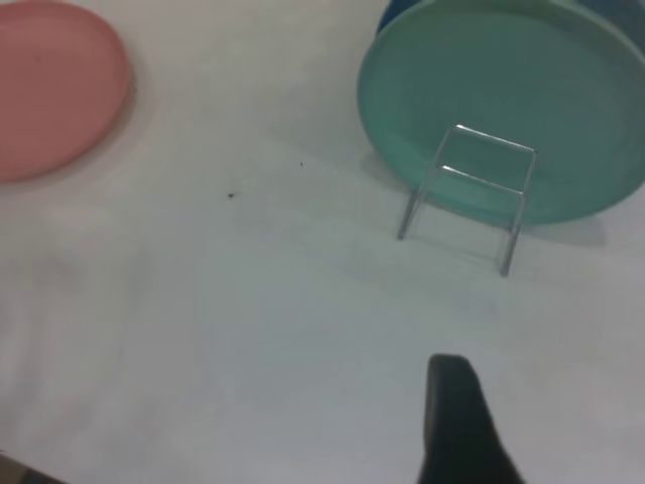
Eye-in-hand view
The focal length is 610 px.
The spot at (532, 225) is 0.7 inches above the work surface.
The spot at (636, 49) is 7.1 inches above the work surface.
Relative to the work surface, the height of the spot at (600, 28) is 7.3 inches.
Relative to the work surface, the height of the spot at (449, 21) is 6.4 inches.
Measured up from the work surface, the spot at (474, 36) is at 6.0 inches.
